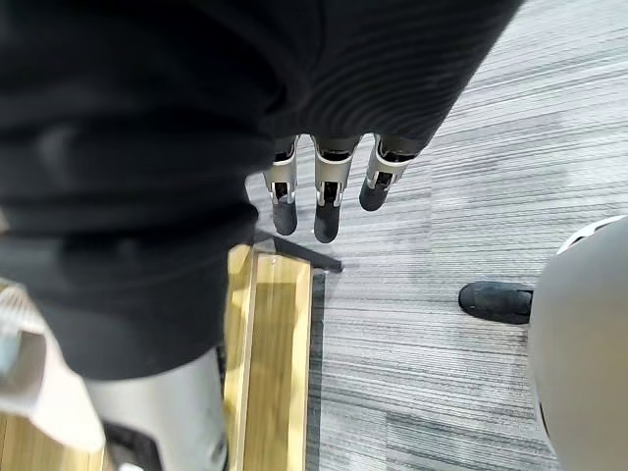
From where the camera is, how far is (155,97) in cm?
3.9

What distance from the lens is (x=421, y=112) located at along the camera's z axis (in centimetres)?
7.3

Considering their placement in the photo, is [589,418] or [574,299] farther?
[574,299]

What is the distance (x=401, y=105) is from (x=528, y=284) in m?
0.544

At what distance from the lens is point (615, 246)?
181 millimetres

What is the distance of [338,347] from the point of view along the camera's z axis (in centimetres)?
62.5

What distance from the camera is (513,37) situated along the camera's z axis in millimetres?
552

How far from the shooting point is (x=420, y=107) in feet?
0.232

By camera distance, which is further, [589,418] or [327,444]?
[327,444]

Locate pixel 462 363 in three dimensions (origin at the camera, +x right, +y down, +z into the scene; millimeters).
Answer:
(272, 200, 509)

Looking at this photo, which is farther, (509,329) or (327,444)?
(327,444)

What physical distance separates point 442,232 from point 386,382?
1.001 ft

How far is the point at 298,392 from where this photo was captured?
1.795 ft

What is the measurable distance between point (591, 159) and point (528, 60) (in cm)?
21.9

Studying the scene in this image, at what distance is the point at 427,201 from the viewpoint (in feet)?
1.904

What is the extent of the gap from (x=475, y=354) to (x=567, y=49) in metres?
0.556

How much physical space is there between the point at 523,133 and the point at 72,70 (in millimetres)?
661

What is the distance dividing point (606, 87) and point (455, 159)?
0.806 feet

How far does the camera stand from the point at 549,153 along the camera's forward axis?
1.623ft

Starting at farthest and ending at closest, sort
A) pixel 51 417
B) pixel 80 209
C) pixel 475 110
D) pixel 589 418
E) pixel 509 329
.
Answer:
1. pixel 475 110
2. pixel 509 329
3. pixel 51 417
4. pixel 589 418
5. pixel 80 209

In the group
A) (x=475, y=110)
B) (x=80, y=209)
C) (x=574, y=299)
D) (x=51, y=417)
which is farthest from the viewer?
(x=475, y=110)

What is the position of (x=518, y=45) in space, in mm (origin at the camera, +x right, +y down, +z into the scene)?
(401, -378, 546)

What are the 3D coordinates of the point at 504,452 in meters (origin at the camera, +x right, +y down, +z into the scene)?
(0.316, 0.324, 0.460)
